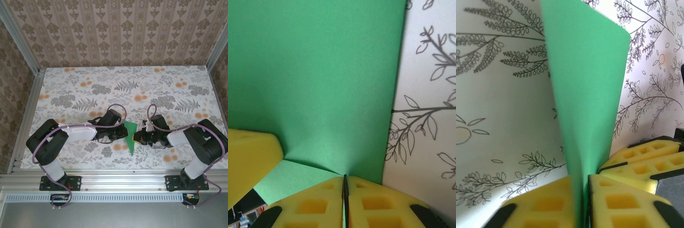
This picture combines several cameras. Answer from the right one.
Input: How far must the end effector move forward until its tips are level with the green paper seen at column 587, row 85, in m? Leave out the unit.
Output: 0.03
Input: What planar nudge makes the fingers point straight at the green paper seen at column 587, row 85, in m? Leave out the unit. Use signs: + is left and down.
Output: [0.00, -0.04]
